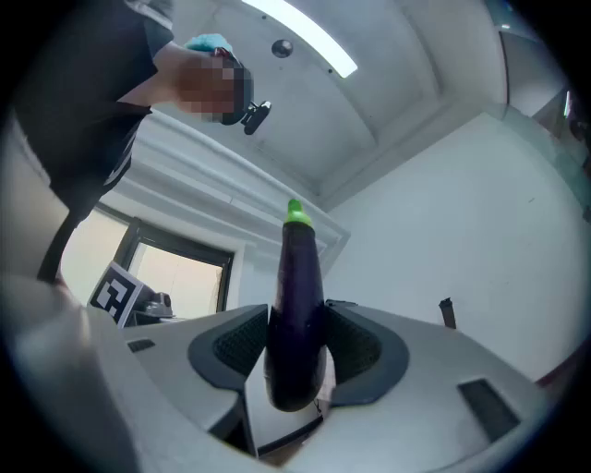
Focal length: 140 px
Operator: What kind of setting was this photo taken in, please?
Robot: It was taken indoors, in a room with pale walls and a bright ceiling light.
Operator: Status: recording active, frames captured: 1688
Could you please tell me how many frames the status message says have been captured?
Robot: 1688 frames
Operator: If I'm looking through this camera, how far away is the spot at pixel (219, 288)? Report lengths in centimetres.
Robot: 110 cm.
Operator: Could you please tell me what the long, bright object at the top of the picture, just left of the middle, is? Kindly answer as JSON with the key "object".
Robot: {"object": "ceiling light"}
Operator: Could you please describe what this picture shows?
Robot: A fisheye view from a gripper shows its two jaws holding a dark purple eggplant with a green top, while a person wearing a head-mounted device stands at the upper left in a room with pale walls.
